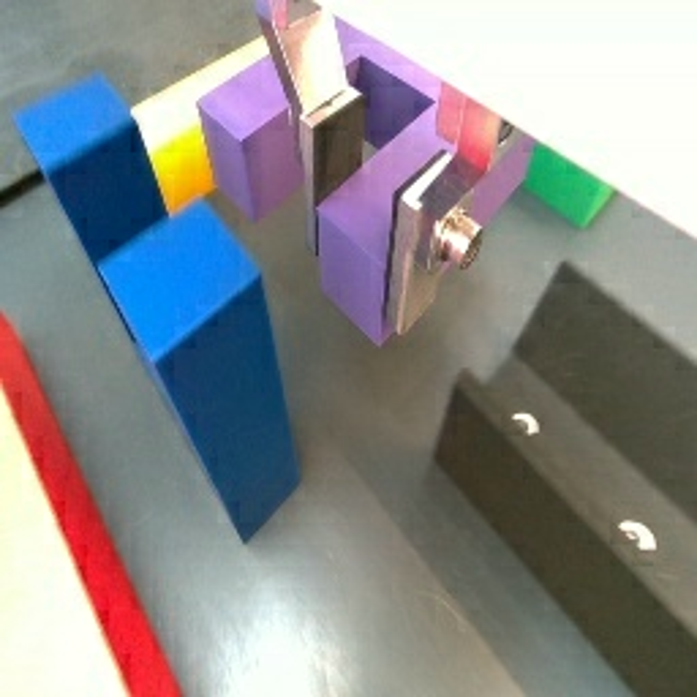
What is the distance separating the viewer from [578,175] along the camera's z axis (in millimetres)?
242

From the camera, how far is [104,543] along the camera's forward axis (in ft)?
0.533

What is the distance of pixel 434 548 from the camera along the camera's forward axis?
174mm

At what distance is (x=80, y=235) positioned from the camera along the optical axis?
5.59 inches

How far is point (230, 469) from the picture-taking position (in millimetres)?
139

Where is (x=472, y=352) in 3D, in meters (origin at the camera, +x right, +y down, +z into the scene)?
(0.067, 0.000, 0.217)

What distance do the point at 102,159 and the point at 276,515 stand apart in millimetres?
119

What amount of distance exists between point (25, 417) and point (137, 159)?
0.082m

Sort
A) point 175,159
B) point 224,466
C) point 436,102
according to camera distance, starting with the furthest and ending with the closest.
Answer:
point 175,159
point 436,102
point 224,466

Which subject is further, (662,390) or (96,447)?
(96,447)

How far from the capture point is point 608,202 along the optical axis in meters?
0.265

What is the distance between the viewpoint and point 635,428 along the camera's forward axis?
17.9 cm

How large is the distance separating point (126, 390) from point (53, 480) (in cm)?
6.8

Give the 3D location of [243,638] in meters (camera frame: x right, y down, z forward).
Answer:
(-0.037, 0.082, 0.160)

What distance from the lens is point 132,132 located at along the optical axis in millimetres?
138

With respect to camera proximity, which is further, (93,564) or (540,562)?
(540,562)

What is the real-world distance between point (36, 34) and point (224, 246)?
0.871ft

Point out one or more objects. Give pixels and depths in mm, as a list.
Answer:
- blue block (194, 355): 103 mm
- black fixture (584, 464): 182 mm
